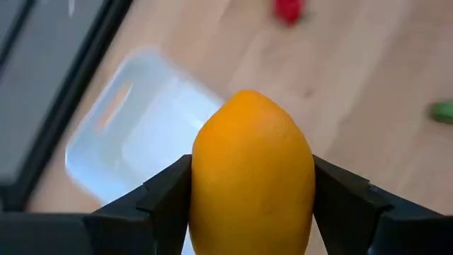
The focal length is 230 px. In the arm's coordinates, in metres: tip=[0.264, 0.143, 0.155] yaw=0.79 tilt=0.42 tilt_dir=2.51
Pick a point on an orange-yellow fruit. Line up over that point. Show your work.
Orange-yellow fruit: at (252, 176)
Spot straight below the gripper: (249, 170)
Gap right in the picture: about 0.000 m
Gap up in the picture: about 0.001 m
Picture right, in the arm's axes = (cos(yaw), sin(yaw)) = (cos(0.79), sin(0.79)) = (0.704, 0.710)
Picture up, in the arm's axes = (-sin(yaw), cos(yaw)) = (-0.710, 0.704)
Move = gap right * picture right + gap up * picture up = 0.000 * (0.704, 0.710) + 0.001 * (-0.710, 0.704) = (-0.001, 0.001) m
Goal = tip + move = (0.264, 0.143) + (-0.001, 0.001) = (0.263, 0.144) m
Length of the move = sqrt((-0.001)^2 + 0.001^2) = 0.001 m
Lined up before moving (within 0.02 m)? 0.001 < 0.02, so yes
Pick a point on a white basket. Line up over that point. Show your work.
White basket: at (134, 134)
Spot straight below the gripper: (249, 170)
Gap right in the picture: about -0.134 m
Gap up in the picture: about 0.025 m
Picture right, in the arm's axes = (cos(yaw), sin(yaw)) = (cos(0.79), sin(0.79)) = (0.704, 0.710)
Picture up, in the arm's axes = (-sin(yaw), cos(yaw)) = (-0.710, 0.704)
Move = gap right * picture right + gap up * picture up = -0.134 * (0.704, 0.710) + 0.025 * (-0.710, 0.704) = (-0.112, -0.078) m
Goal = tip + move = (0.264, 0.143) + (-0.112, -0.078) = (0.152, 0.065) m
Length of the move = sqrt((-0.112)^2 + (-0.078)^2) = 0.136 m
Lined up before moving (within 0.02 m)? 0.136 >= 0.02, so no
